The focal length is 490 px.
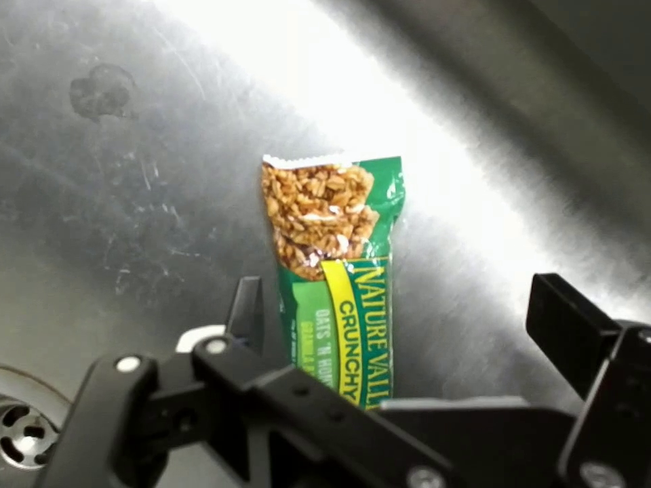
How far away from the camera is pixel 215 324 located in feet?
0.654

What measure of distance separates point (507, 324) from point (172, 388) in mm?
149

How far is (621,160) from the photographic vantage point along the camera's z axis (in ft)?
0.641

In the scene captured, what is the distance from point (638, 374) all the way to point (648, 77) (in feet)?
0.418

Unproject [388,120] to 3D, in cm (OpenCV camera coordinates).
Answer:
(2.4, -4.8, 19.2)

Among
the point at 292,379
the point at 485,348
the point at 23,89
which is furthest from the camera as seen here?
the point at 485,348

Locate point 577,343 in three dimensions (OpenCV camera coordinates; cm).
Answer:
(6.7, 2.7, 13.7)

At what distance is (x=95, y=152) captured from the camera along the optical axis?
18.6 centimetres

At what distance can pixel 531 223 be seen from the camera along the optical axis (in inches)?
7.98

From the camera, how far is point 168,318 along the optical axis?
19.8 cm

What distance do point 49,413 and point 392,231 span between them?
0.529 ft

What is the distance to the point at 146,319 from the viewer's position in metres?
0.197

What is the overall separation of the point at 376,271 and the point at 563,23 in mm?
109

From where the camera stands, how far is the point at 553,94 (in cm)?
19.0

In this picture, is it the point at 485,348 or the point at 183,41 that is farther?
the point at 485,348

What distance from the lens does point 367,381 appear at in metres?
0.181

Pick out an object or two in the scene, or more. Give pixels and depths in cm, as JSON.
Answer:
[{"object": "green packet", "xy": [338, 325], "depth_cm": 17.8}, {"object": "drain", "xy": [27, 434], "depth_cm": 25.2}]
